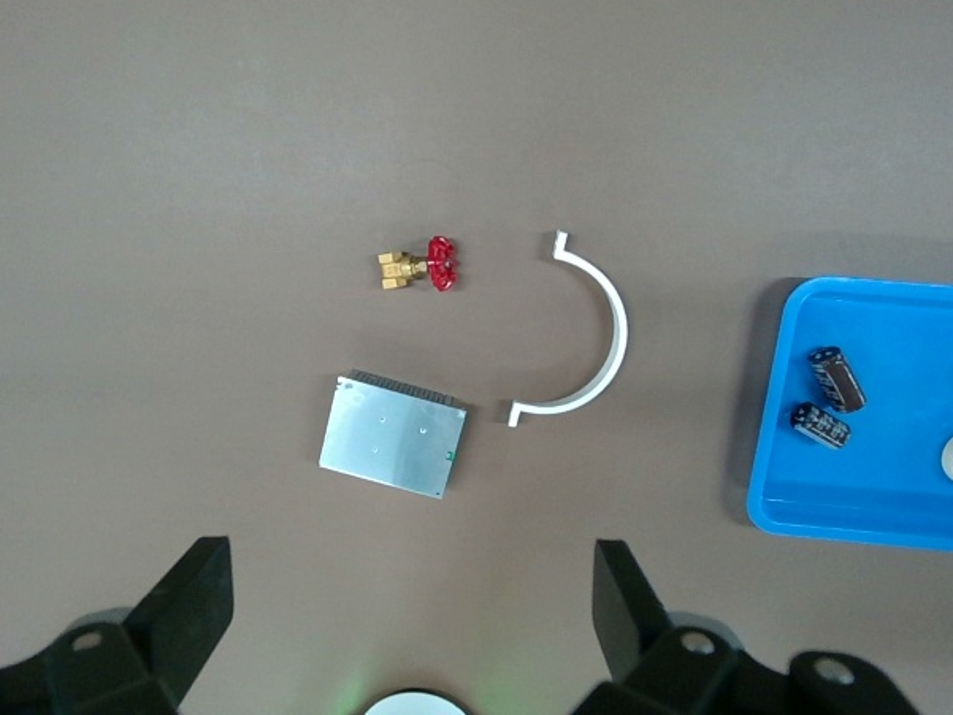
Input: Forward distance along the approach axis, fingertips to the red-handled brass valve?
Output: 17.2in.
